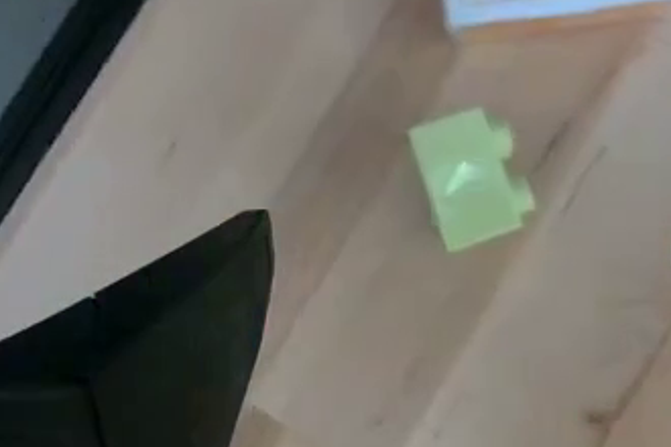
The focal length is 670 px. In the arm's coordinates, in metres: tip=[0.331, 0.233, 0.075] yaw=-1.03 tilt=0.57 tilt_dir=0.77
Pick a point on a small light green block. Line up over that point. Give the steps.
Small light green block: at (482, 200)
Going straight down, the gripper lands at: (505, 251)
Offset right in the picture ≈ -0.004 m
Offset up in the picture ≈ 0.012 m
Picture right, in the arm's axes = (cos(yaw), sin(yaw)) = (cos(-1.03), sin(-1.03)) = (0.515, -0.857)
Picture up, in the arm's axes = (-sin(yaw), cos(yaw)) = (0.857, 0.515)
Move = offset right × picture right + offset up × picture up = -0.004 × (0.515, -0.857) + 0.012 × (0.857, 0.515) = (0.008, 0.010) m
Target = tip + move = (0.331, 0.233) + (0.008, 0.010) = (0.339, 0.243) m
Length of the move = √(0.008² + 0.010²) = 0.013 m
Lined up before moving (within 0.02 m)? 0.013 < 0.02, so yes
